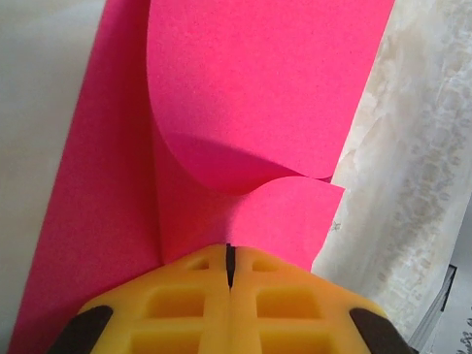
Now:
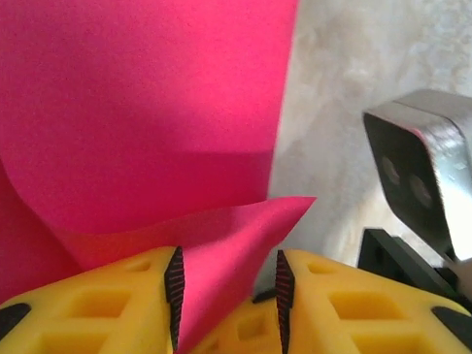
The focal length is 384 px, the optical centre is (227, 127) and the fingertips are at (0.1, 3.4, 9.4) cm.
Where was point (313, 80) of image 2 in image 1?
[376, 91]
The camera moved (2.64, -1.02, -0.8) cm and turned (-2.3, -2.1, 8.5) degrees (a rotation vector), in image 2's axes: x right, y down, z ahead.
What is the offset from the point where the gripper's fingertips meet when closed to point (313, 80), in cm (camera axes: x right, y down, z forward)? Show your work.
Same point in image 1: (376, 91)
Lens distortion: small
Without the rotation = (376, 91) rotated by (2.3, 2.1, -8.5) degrees = (385, 52)
Parallax in x = 385 - 313 = 72 px
Pixels from centre = 385 - 227 = 158 px
Depth = (focal length · move right - pixels from centre · move ahead) / parallax = (384 · 2.64 - 158 · (-0.8)) / 72 = (1013.76 - (-126.4)) / 72 = 1140.16 / 72 = 15.8 cm
Right of the camera = (x - centre x) · depth / focal length = (313 - 227) · 15.8 / 384 = 3.5 cm
Down from the camera = (y - centre y) · depth / focal length = (80 - 127) · 15.8 / 384 = -1.9 cm
Offset = (right, down, depth) - fingertips = (3.5, -1.9, 15.8) - (0.1, 3.4, 9.4) = (3.4, -5.3, 6.4) cm
Would closing now pinch that exact spot? no
